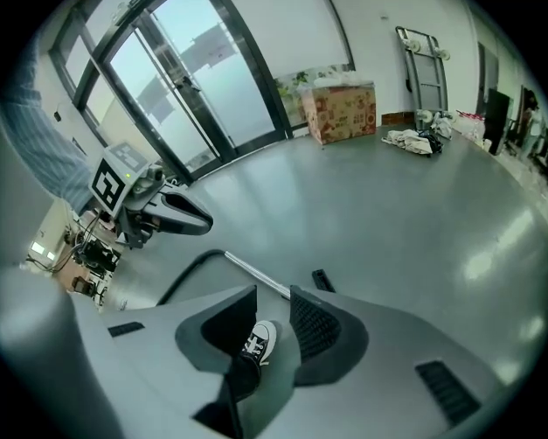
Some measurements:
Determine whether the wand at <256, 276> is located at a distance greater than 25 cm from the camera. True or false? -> True
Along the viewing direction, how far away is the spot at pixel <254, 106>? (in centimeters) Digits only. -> 123.4
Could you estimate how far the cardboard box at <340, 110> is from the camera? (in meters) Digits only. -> 0.907
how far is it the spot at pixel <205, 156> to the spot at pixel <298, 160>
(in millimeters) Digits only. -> 1290
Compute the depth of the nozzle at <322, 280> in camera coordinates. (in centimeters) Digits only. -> 45.6
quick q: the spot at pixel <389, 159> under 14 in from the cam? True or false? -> False
